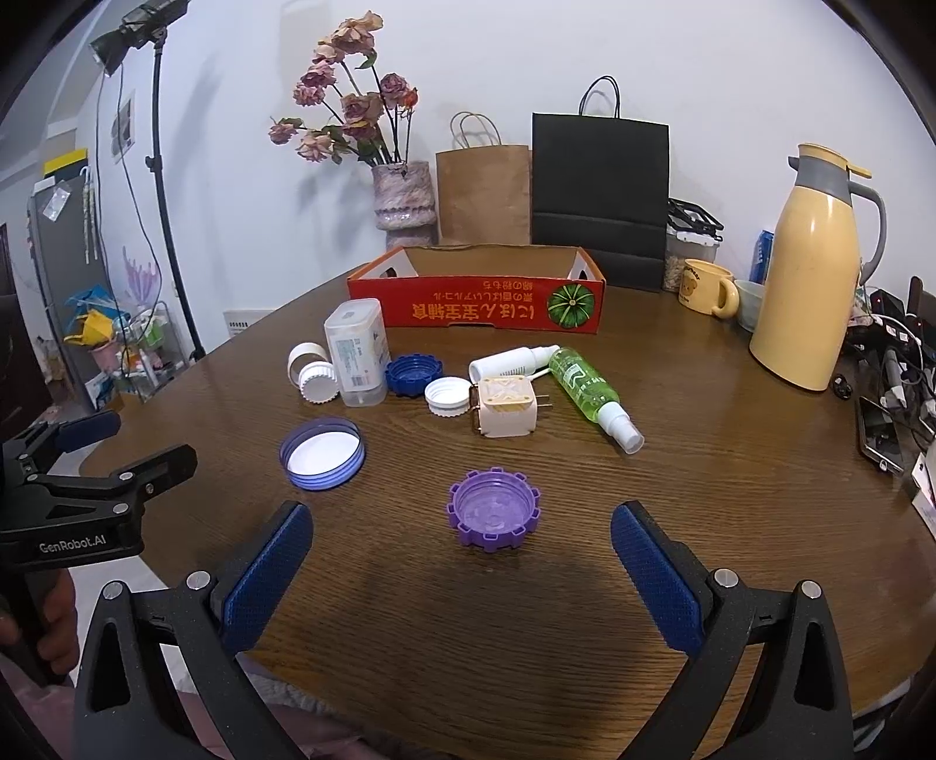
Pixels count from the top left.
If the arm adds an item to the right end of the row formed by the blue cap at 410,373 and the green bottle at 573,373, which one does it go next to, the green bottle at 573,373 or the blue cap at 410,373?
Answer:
the green bottle
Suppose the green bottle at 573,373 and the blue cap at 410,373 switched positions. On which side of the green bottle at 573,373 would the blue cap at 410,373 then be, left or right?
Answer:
right
